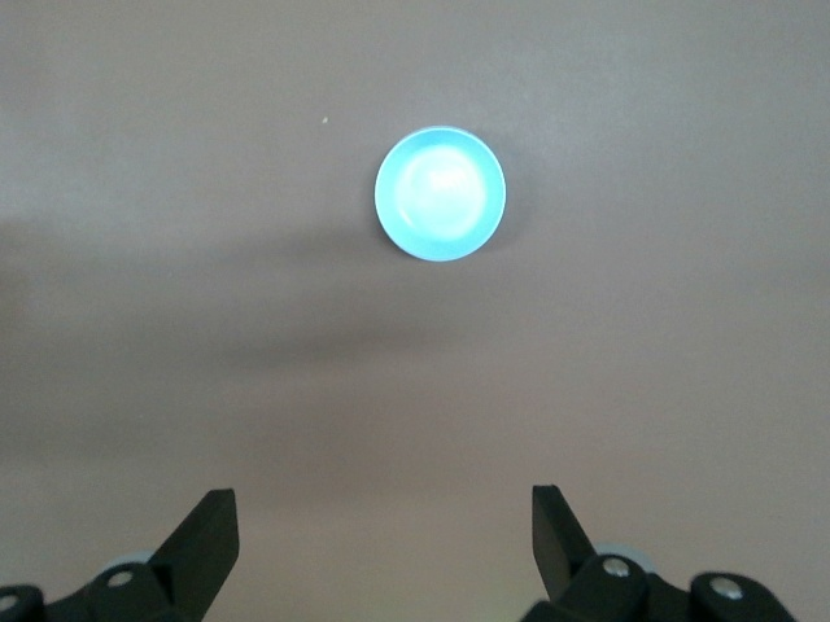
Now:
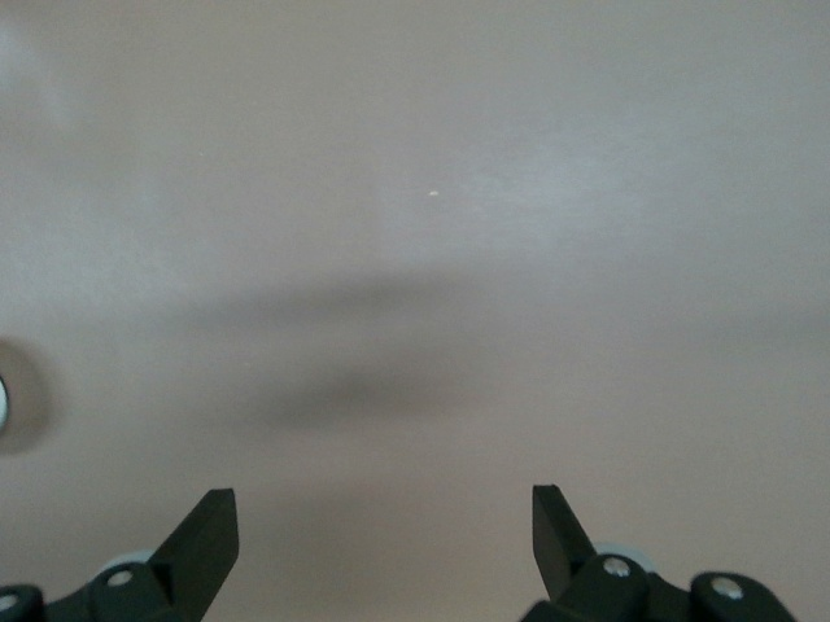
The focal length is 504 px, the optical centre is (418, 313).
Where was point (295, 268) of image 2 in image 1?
[211, 187]
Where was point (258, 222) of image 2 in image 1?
[175, 144]
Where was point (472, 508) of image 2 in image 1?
[374, 395]
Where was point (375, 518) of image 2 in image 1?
[293, 405]
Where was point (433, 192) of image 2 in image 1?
[330, 117]
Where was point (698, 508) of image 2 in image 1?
[559, 391]
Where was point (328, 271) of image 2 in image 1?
[241, 189]
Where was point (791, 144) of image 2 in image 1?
[638, 76]
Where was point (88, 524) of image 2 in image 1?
[45, 415]
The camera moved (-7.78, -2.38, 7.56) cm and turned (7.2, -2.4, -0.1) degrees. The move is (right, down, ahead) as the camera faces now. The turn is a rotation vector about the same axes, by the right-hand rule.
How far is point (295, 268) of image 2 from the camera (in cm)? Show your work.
In image 1: (211, 187)
Lens distortion: small
Without the rotation = (211, 187) rotated by (-7.2, 2.4, 0.1) degrees = (240, 254)
Shift in x = 240 - 295 = -55 px
Pixels from centre = 240 - 418 = -178 px
Depth = (focal length * move right - pixels from centre * move ahead) / shift = (504 * (-7.78) - (-178) * 7.56) / (-55) = (-3921.12 - (-1345.68)) / (-55) = -2575.44 / (-55) = 46.8 cm
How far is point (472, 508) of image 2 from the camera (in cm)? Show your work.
In image 1: (374, 395)
Lens distortion: small
Without the rotation = (374, 395) rotated by (-7.2, 2.4, 0.1) degrees = (394, 461)
Shift in x = 394 - 472 = -78 px
Pixels from centre = 394 - 418 = -24 px
Depth = (focal length * move right - pixels from centre * move ahead) / shift = (504 * (-7.78) - (-24) * 7.56) / (-78) = (-3921.12 - (-181.44)) / (-78) = -3739.68 / (-78) = 47.9 cm
